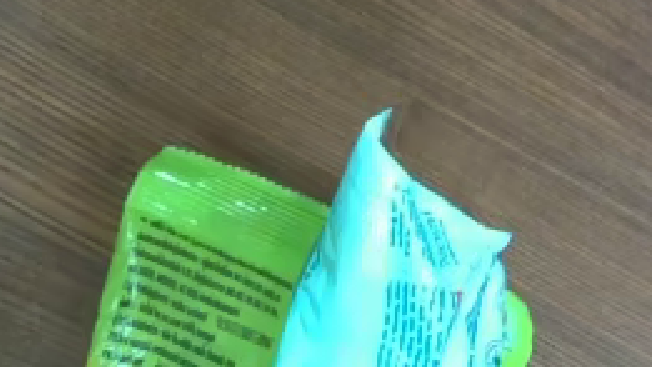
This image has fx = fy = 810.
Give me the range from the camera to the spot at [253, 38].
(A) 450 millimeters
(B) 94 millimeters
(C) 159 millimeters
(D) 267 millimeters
D
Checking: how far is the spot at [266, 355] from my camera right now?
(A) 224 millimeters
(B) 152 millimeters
A
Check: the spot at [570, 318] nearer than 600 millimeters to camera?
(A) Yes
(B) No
A
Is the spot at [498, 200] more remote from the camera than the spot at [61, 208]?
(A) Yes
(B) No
A
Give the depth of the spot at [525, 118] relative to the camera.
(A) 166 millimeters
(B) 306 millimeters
B
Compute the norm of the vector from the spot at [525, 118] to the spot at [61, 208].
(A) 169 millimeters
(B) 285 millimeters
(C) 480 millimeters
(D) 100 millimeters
A
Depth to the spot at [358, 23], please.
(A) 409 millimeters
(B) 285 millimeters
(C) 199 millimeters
B
